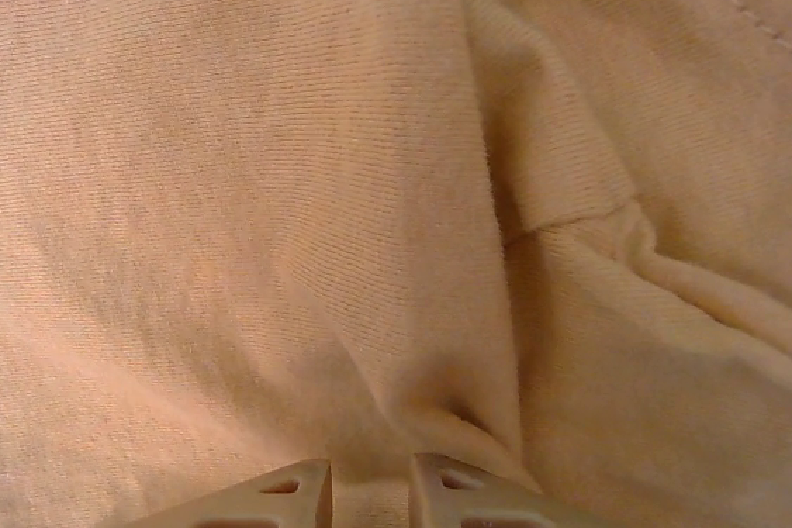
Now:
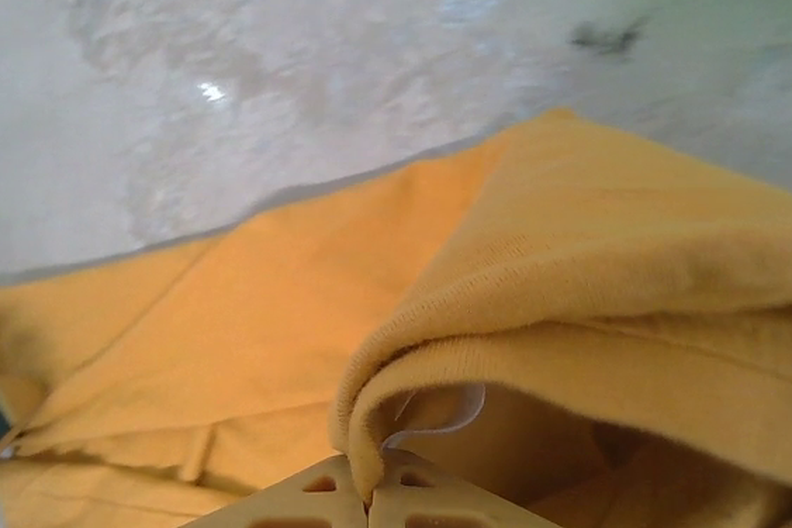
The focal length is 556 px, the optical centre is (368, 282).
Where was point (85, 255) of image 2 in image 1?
out of view
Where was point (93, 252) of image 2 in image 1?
out of view
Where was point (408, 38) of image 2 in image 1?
out of view
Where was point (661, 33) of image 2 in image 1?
out of view
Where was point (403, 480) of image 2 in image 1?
on the gripper
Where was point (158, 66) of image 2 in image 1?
out of view
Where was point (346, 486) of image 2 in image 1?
on the gripper
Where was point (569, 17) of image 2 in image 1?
out of view
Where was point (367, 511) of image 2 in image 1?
on the gripper
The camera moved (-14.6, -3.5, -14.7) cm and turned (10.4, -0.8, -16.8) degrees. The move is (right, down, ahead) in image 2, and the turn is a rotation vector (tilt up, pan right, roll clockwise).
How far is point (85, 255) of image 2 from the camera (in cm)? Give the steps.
Same point in image 1: out of view, so can't triangulate
Depth by eye ~ 38.5 cm
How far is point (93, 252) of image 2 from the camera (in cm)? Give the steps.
Same point in image 1: out of view, so can't triangulate
Depth by eye ~ 38.2 cm
